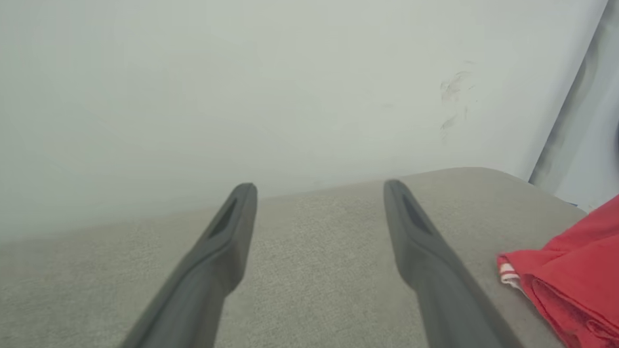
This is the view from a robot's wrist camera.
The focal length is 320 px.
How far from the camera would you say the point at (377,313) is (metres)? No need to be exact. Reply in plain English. The camera is separated from the point at (377,313) by 0.26 metres.
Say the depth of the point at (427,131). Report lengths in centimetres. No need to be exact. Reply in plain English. From the viewpoint of this photo, the point at (427,131) is 73 centimetres away.
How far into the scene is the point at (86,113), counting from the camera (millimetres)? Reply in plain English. Along the camera's viewing axis, the point at (86,113) is 438 millimetres out.
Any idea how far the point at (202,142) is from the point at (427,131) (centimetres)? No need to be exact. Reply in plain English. Measured point to point, the point at (202,142) and the point at (427,131) are 49 centimetres apart.
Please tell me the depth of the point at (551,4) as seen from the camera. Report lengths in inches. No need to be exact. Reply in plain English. The point at (551,4) lies at roughly 28 inches from the camera.
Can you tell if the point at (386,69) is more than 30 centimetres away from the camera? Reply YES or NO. YES
